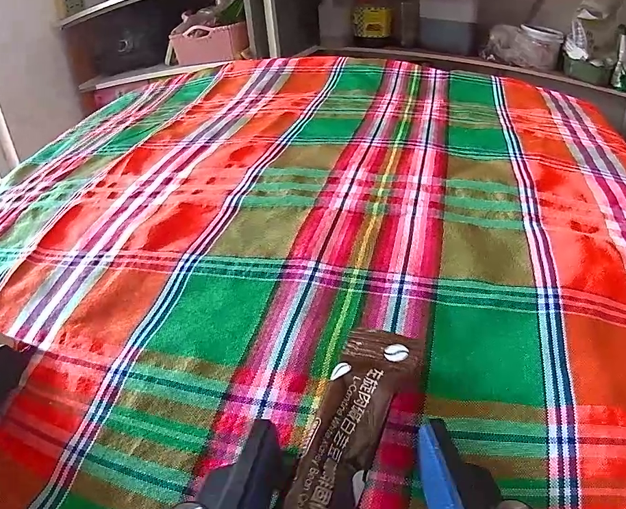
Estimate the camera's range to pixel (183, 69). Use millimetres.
1052
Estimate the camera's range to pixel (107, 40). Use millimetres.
1158
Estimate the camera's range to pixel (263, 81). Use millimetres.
412
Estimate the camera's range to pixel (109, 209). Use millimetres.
252
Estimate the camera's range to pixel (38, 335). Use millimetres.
170
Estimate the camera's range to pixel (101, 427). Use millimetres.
128
